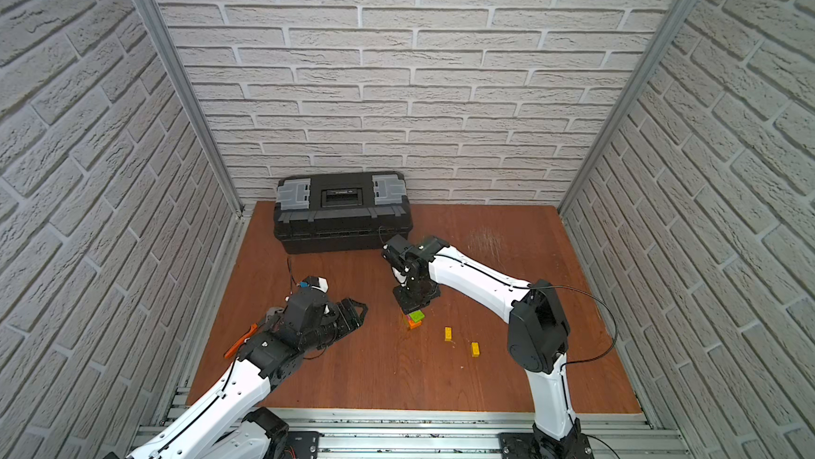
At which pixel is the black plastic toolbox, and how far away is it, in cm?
(368, 211), 98.6 cm
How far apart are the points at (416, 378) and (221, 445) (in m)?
0.458
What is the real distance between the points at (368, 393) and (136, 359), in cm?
53.4
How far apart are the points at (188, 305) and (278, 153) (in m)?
0.531
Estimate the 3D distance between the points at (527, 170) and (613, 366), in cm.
63.2
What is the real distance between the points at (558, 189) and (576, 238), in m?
0.186
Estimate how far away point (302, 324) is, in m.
0.578
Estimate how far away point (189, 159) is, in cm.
96.1
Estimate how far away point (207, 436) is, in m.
0.451
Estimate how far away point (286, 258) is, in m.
1.099
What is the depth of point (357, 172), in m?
1.143
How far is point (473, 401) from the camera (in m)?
0.829
